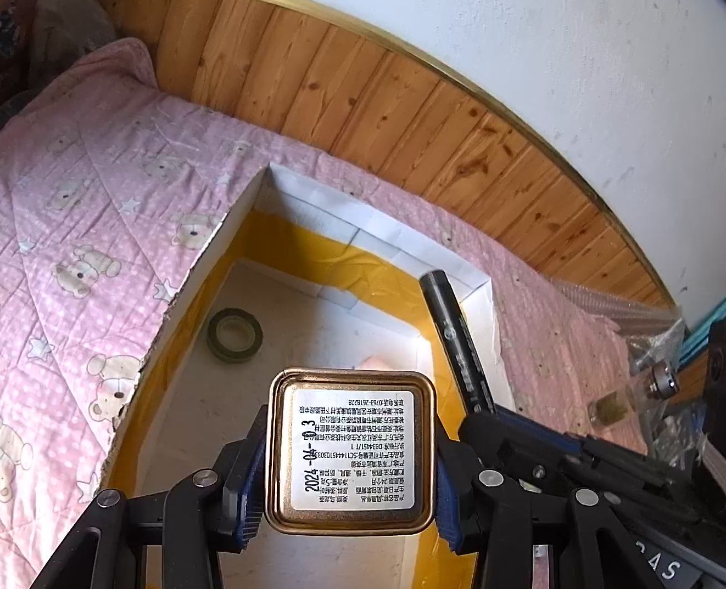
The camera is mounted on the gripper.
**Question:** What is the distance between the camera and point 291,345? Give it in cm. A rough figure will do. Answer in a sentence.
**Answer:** From where the picture was taken, point 291,345 is about 30cm away.

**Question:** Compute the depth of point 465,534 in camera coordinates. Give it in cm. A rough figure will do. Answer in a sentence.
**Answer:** Relative to the camera, point 465,534 sits at a depth of 6cm.

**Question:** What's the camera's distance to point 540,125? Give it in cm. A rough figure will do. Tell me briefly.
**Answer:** The camera depth at point 540,125 is 47cm.

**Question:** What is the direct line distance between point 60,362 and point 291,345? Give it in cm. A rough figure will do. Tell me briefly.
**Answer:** Point 291,345 lies at a distance from point 60,362 of about 21cm.

